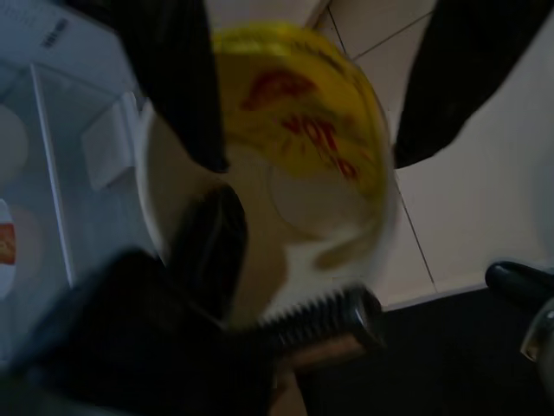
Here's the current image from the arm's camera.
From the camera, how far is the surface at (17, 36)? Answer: Somewhere near 40.9 cm.
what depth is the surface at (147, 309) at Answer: 11.0 cm from the camera.
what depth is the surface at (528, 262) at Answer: It's 62.9 cm away.
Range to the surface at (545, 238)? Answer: 61.4 cm or so.
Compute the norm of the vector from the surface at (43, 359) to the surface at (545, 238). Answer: Roughly 76.2 cm in a straight line.
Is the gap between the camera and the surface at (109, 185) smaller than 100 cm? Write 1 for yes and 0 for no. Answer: 1
